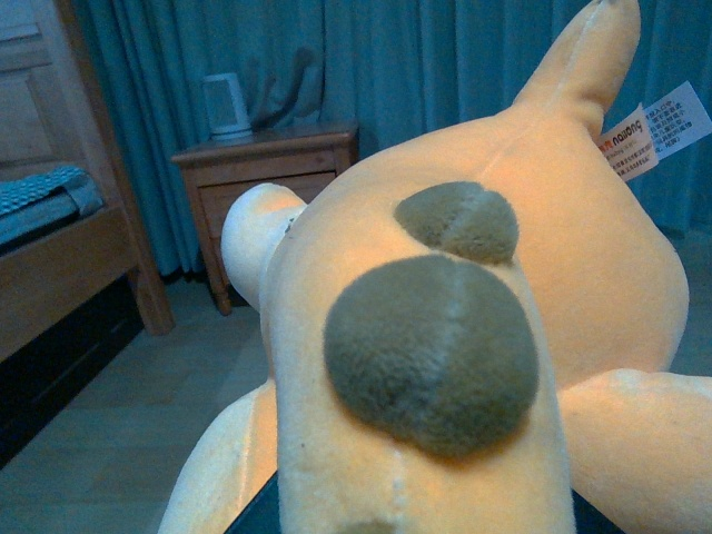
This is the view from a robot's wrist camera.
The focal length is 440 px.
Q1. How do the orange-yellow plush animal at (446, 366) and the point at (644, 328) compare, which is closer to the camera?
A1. The orange-yellow plush animal at (446, 366), it seems.

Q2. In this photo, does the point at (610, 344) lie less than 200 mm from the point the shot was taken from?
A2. yes

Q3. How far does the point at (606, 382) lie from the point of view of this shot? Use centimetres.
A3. I'd estimate 10.8 cm.

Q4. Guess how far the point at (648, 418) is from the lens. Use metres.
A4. 0.098 m.

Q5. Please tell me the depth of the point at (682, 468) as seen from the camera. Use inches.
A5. About 3.5 in.

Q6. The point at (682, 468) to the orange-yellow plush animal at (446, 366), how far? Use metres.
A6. Straight line: 0.072 m.

